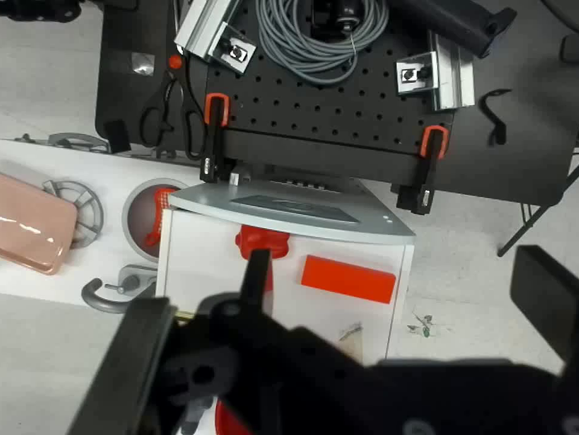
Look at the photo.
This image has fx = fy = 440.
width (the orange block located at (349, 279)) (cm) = 3.1
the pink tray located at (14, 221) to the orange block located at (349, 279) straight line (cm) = 70.0
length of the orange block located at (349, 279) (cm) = 9.2
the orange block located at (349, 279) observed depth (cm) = 43.8
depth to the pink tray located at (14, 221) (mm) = 815
